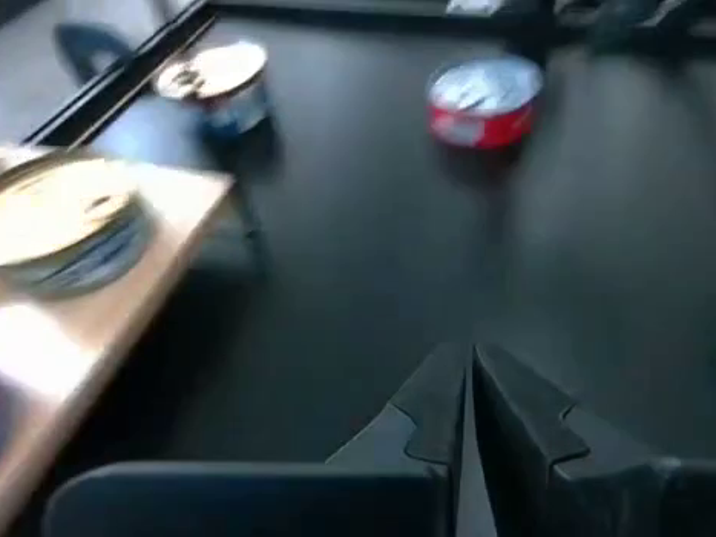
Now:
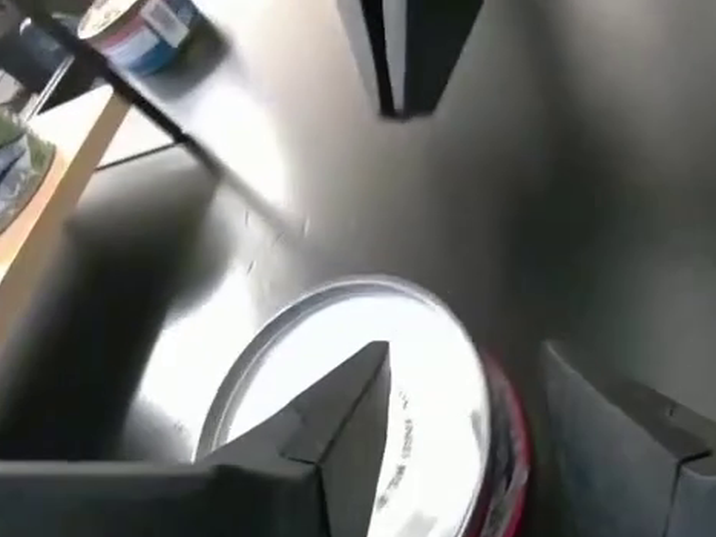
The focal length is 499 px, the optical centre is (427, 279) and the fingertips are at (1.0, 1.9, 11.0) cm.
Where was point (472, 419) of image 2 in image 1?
out of view
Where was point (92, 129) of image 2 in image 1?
[210, 208]
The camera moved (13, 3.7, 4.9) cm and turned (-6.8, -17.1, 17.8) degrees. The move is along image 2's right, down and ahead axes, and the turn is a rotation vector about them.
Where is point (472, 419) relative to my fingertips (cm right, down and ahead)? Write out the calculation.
Same point in image 1: out of view, so can't triangulate
Estimated depth ≈ 11.8 cm
Right of the camera = (x − centre x) × depth / focal length = (472 − 427) × 11.8 / 499 = 1.1 cm
Down from the camera = (y − centre y) × depth / focal length = (419 − 279) × 11.8 / 499 = 3.3 cm
Offset = (right, down, depth) − fingertips = (1.1, 3.3, 11.8) − (1.0, 1.9, 11.0) = (0.1, 1.4, 0.8) cm
Between the fingers? maybe
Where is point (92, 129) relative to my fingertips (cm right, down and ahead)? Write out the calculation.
Same point in image 1: (210, 208)
Lens distortion: small
With the camera's turn undone = (210, 208) rotated by (6.8, 17.1, -17.8) degrees = (348, 199)
Disparity in x = 348 − 92 = 256 px
Pixels from centre = 348 − 427 = -79 px
Depth = (focal length × move right − pixels from centre × move ahead) / disparity = (499 × 13 − (-79) × 4.9) / 256 = (6487 − (-387.1)) / 256 = 6874.1 / 256 = 26.9 cm
Right of the camera ≈ -18.3 cm
Down from the camera ≈ -8.2 cm
Offset = (right, down, depth) − fingertips = (-18.3, -8.2, 26.9) − (1.0, 1.9, 11.0) = (-19.3, -10.1, 15.9) cm
Between the fingers? no
